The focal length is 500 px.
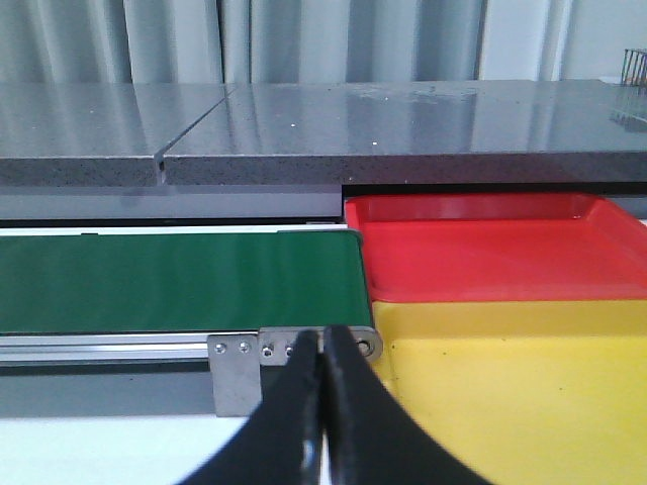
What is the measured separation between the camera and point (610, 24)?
1.138 meters

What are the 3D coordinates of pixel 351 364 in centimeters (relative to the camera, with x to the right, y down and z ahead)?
(0.6, 2.5, 9.4)

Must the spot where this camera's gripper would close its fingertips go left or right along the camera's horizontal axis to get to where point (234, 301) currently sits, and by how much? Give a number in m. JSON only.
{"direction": "left", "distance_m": 0.065}

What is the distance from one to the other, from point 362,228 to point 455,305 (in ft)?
0.672

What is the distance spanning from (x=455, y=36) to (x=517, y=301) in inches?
37.27

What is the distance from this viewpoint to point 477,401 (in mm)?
356

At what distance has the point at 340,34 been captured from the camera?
1151 millimetres

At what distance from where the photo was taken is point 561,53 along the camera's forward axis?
115.6 centimetres

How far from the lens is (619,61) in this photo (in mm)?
1169

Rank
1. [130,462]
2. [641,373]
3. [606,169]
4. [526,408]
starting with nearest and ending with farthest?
1. [130,462]
2. [526,408]
3. [641,373]
4. [606,169]

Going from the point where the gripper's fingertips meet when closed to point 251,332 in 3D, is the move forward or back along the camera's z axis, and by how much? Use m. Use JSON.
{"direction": "forward", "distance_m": 0.210}

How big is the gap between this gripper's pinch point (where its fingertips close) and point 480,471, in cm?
24.1

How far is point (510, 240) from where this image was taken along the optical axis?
0.591 m

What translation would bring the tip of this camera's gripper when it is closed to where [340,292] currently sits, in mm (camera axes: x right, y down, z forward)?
(12, 14, 251)

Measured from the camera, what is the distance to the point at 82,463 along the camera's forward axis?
1.043ft

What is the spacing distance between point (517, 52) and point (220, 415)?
44.19 inches

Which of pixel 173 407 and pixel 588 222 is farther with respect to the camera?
pixel 588 222

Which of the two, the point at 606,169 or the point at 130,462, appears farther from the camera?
the point at 606,169

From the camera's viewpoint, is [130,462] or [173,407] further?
[173,407]

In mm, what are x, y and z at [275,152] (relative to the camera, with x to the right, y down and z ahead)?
(-56, -98, 619)

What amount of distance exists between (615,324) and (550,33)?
94.3cm

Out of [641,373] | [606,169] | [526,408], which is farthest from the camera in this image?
[606,169]

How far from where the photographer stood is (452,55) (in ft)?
3.974

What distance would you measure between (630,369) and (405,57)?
96.7cm

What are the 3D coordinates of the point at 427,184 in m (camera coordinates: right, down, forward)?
(0.132, -0.057, 0.616)

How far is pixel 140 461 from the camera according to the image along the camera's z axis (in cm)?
31.9

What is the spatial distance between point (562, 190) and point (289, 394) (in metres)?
0.644
